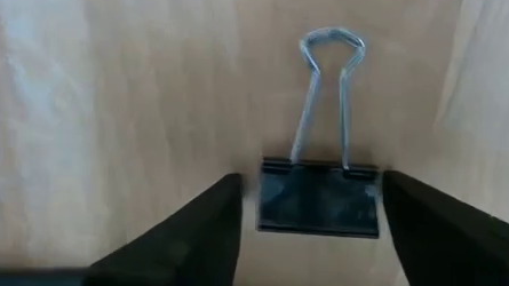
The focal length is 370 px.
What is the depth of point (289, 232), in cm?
10.2
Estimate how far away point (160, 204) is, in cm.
10.9
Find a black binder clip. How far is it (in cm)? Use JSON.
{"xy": [317, 195], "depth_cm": 10.0}
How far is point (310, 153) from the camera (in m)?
0.102
